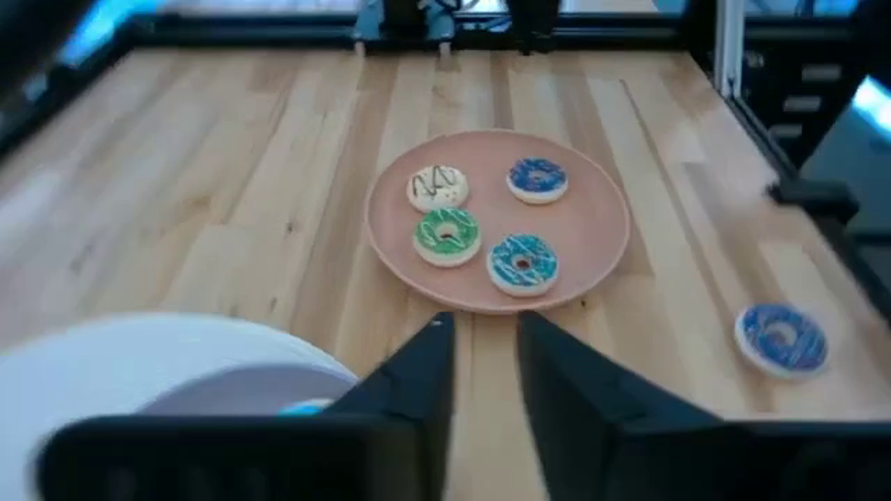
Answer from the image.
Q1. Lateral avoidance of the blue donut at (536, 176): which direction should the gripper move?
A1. Left.

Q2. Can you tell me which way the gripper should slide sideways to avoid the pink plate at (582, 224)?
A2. Left.

